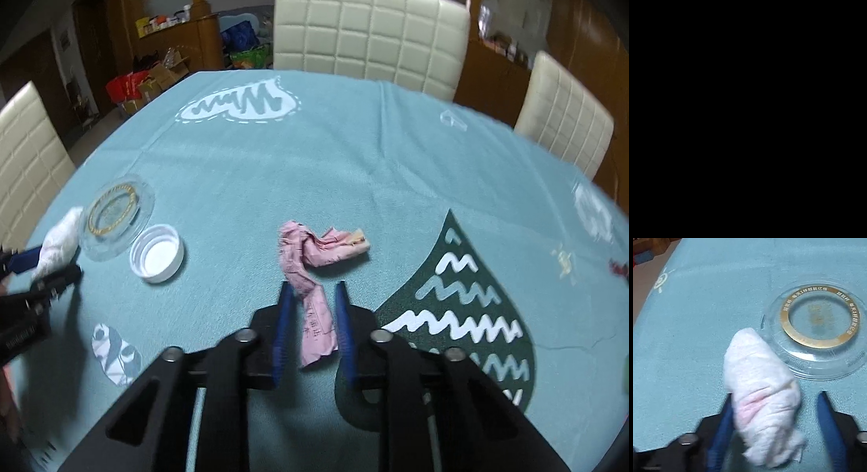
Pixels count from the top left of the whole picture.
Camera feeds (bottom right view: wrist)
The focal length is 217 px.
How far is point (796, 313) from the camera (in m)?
0.163
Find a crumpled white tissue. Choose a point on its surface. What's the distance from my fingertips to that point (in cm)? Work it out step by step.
Where the fingertips would meet: pixel (776, 398), depth ~ 13.1 cm
Crumpled white tissue: pixel (763, 399), depth ~ 10.8 cm
Forward = object depth - fingertip depth = 10.8 - 13.1 = -2.3 cm
Right of the fingertips ~ -0.7 cm
Down from the fingertips ~ -0.6 cm
Total distance = sqrt(forward**2 + right**2 + down**2) = sqrt((-2.3)**2 + (-0.7)**2 + (-0.6)**2) = 2.5 cm
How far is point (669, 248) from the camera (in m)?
1.749
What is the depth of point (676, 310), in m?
0.185
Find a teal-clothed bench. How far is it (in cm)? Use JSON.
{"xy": [847, 250], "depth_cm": 20.0}
